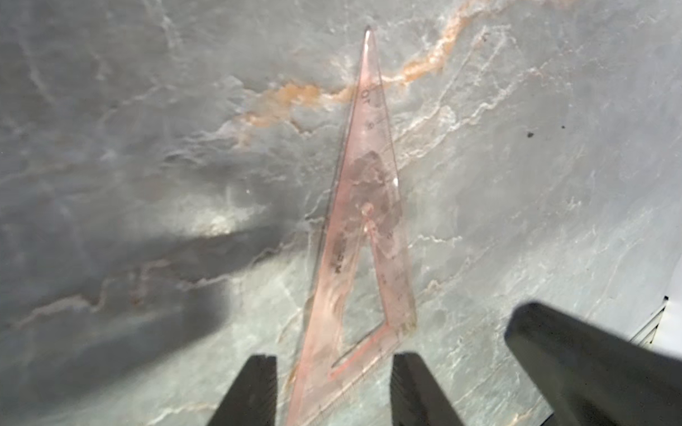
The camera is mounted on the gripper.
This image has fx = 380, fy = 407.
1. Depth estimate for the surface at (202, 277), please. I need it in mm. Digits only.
99
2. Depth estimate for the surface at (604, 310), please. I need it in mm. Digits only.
371
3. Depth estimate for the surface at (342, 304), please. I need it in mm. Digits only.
137
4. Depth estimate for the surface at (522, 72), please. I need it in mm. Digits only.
155
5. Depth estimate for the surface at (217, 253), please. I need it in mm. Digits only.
99
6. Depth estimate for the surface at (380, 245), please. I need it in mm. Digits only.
137
